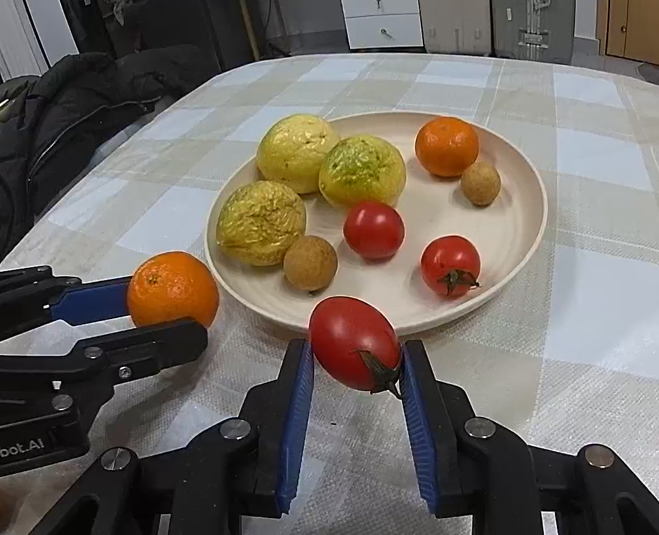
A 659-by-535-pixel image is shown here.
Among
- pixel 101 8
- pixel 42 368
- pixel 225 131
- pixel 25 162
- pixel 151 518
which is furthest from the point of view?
pixel 101 8

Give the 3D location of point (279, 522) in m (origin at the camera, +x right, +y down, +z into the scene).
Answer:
(-0.021, 0.101, 0.135)

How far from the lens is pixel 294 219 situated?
0.695 feet

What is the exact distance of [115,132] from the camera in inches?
28.81

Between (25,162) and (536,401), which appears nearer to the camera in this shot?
(536,401)

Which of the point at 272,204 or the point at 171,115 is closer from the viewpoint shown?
the point at 272,204

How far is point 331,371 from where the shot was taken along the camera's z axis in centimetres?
12.0

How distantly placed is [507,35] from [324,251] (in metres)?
2.02

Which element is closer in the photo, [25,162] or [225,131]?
[225,131]

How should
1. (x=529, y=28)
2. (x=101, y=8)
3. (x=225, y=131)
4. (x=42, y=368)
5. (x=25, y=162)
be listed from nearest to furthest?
(x=42, y=368), (x=225, y=131), (x=25, y=162), (x=529, y=28), (x=101, y=8)

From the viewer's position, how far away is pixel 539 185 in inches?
7.89

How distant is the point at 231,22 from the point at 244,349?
2810 mm

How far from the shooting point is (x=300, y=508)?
13.8 centimetres

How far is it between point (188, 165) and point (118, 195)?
77 millimetres

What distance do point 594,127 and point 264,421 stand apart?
0.35 metres

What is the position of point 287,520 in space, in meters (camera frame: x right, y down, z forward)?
(-0.018, 0.100, 0.135)

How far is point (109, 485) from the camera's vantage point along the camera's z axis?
0.194 feet

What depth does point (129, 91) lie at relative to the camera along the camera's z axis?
0.75 m

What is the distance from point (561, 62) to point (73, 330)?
2212mm

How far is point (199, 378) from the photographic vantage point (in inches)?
7.52

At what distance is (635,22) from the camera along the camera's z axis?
6.027 feet

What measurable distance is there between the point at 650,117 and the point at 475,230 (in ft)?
0.91

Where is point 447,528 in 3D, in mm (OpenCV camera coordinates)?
(42, 98, 121)
